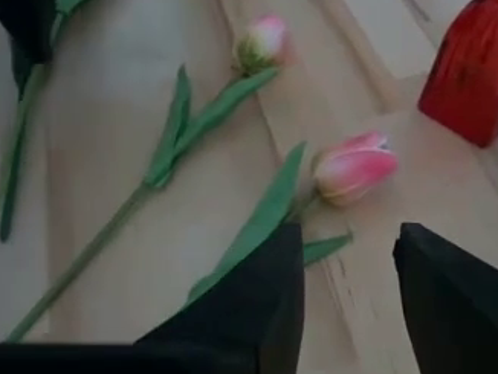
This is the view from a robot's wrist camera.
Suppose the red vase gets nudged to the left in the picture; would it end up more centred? Yes.
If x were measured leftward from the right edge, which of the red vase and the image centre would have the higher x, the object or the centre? The centre.
